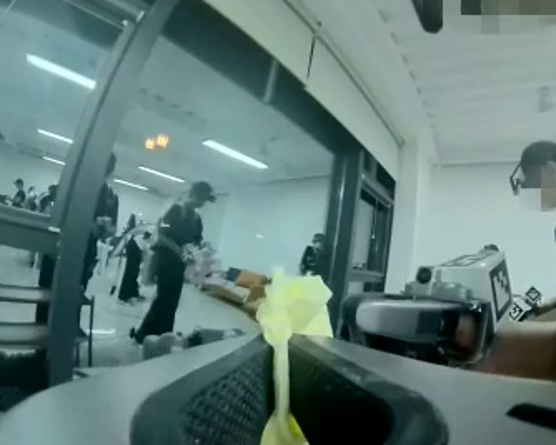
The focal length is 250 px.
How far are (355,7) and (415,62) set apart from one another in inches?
35.01

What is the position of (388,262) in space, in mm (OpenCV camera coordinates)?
(1167, 426, 2518)

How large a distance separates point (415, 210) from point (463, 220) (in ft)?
3.379

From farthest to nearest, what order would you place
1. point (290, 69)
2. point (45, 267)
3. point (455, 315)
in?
1. point (290, 69)
2. point (45, 267)
3. point (455, 315)

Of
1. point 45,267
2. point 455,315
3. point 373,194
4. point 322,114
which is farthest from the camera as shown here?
point 373,194

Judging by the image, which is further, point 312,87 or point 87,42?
point 312,87

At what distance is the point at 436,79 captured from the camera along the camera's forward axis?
6.282 ft

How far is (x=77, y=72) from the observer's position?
0.635 meters

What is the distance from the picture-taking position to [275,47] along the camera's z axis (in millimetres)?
1100

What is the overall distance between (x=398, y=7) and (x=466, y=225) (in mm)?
2634

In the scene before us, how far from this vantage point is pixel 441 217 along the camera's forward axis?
9.736 ft

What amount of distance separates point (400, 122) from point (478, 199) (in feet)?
5.317

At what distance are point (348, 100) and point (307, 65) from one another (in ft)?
1.675

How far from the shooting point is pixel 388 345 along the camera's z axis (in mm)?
214

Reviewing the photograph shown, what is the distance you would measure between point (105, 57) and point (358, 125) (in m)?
1.673

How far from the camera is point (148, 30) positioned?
2.293 ft

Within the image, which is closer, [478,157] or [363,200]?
[363,200]

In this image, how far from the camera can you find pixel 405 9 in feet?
4.387

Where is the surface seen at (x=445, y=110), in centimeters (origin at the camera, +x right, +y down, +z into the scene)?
(183.2, -120.8, 231.2)

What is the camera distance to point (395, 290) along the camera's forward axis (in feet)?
7.929

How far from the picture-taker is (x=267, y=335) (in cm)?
10.3

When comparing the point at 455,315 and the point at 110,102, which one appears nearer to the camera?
the point at 455,315

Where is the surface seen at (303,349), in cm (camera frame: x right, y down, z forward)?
(1.1, 5.2, 9.6)
